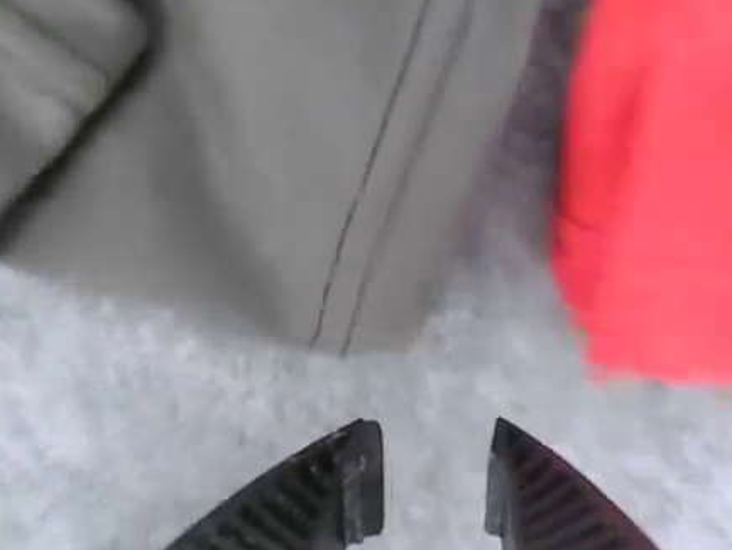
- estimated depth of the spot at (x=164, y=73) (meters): 0.134
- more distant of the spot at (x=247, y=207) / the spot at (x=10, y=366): spot at (x=10, y=366)
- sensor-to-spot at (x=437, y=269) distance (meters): 0.145
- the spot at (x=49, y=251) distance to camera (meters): 0.144
